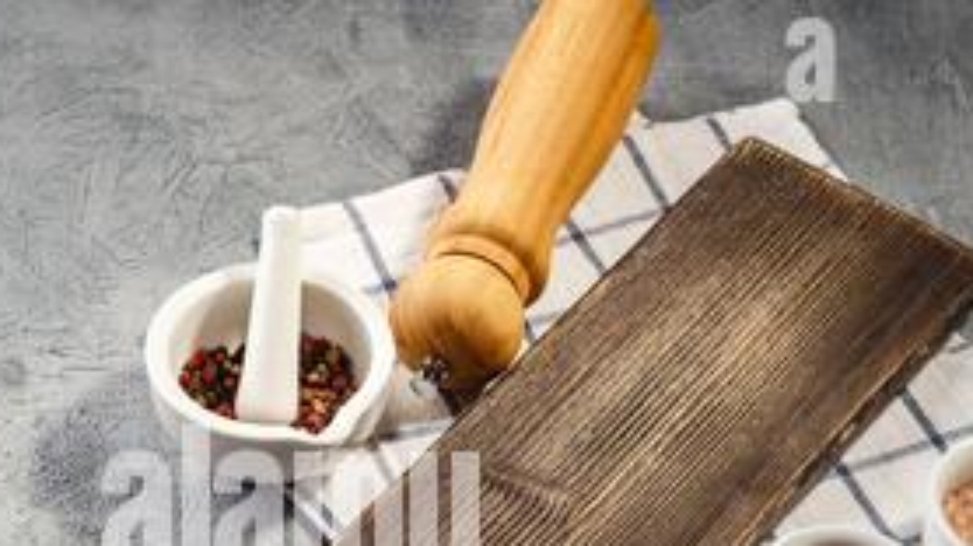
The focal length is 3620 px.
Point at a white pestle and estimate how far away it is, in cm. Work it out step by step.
Location: (274, 327)
Edges: (267, 421), (285, 208)
Size in pixels = √((285 − 267)² + (421 − 208)²) = 214 px
Real size ≈ 8.2 cm
Depth = focal length × real size ÷ size in pixels = 3620 × 8.2 ÷ 214 = 138.7 cm
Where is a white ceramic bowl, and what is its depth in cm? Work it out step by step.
Location: (225, 327)
Edges: (145, 362), (390, 379)
Size in pixels = √((390 − 145)² + (379 − 362)²) = 246 px
Real size ≈ 9.6 cm
Depth = focal length × real size ÷ size in pixels = 3620 × 9.6 ÷ 246 = 141.3 cm
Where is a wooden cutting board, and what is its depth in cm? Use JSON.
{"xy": [582, 519], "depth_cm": 137.8}
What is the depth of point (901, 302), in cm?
144.6
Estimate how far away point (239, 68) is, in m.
1.585
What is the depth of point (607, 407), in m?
1.414
